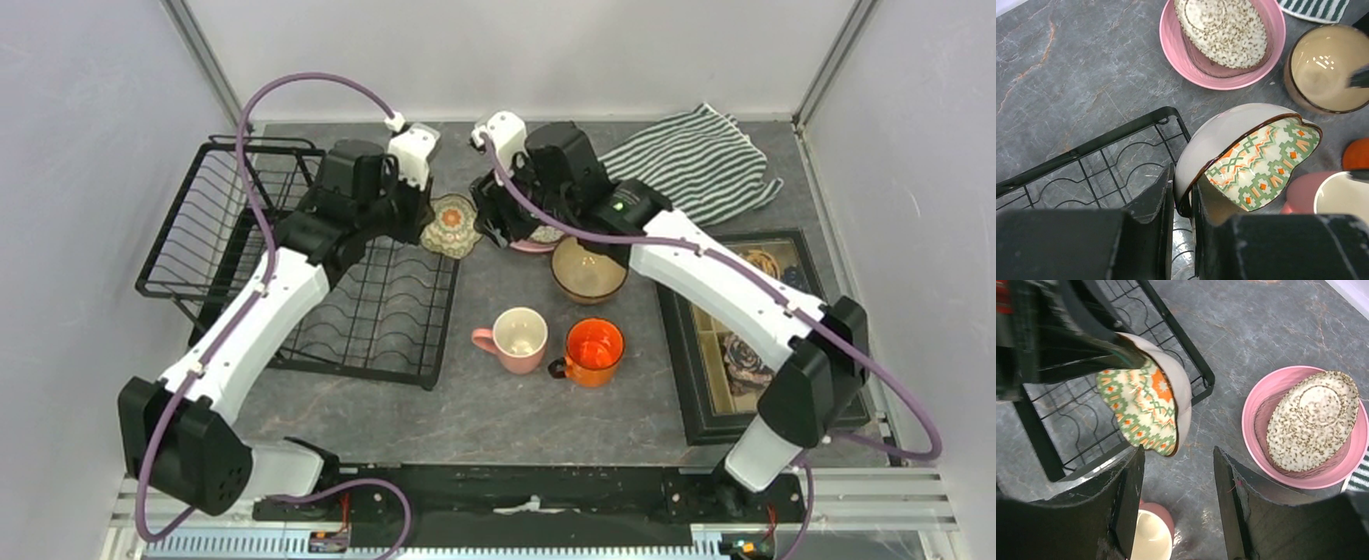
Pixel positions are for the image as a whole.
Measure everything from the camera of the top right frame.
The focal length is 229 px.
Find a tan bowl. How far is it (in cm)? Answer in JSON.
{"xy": [1326, 66], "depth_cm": 35.9}
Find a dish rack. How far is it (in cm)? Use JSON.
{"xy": [1112, 136], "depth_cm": 31.7}
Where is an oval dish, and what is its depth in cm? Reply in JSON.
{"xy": [1220, 29], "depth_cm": 36.1}
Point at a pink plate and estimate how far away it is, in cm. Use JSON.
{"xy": [1188, 64], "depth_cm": 35.7}
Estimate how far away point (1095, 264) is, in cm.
3.0
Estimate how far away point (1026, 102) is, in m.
0.375
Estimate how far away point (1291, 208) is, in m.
0.318
